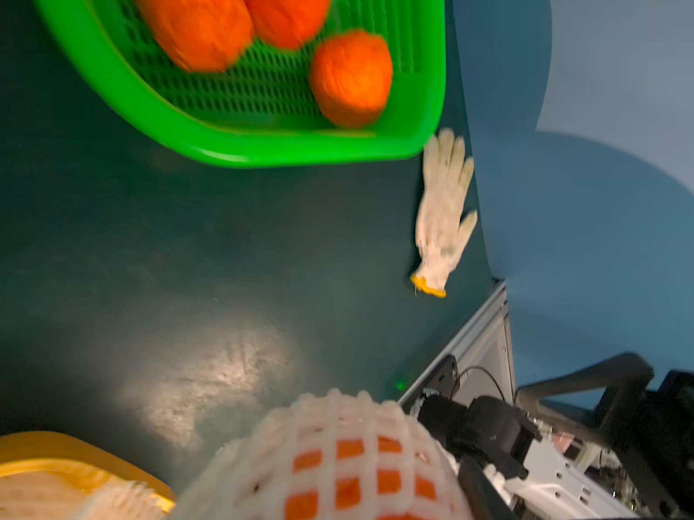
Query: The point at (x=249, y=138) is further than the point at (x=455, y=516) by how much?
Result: About 0.119 meters.
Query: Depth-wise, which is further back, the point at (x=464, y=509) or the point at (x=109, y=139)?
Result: The point at (x=109, y=139).
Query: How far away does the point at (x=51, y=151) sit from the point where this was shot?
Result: About 0.198 meters.
